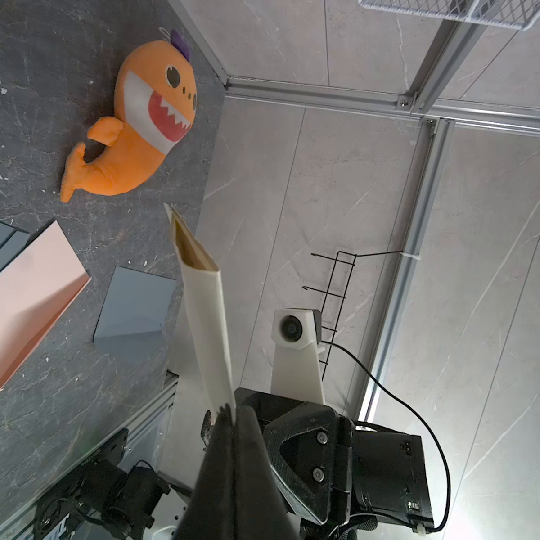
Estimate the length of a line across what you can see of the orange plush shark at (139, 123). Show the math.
Actual size ≈ 21.2 cm
Endpoints: (99, 194), (185, 46)
Apparent size = sqrt((185 - 99)^2 + (194 - 46)^2) = 171 px
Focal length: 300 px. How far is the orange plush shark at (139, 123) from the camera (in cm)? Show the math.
Depth = focal length * actual size / apparent size = 300 * 21.2 / 171 = 37.2 cm
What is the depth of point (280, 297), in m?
0.760
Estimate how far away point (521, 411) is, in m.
0.604
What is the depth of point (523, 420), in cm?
60.3
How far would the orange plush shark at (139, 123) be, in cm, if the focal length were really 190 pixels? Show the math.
Depth = focal length * actual size / apparent size = 190 * 21.2 / 171 = 23.6 cm
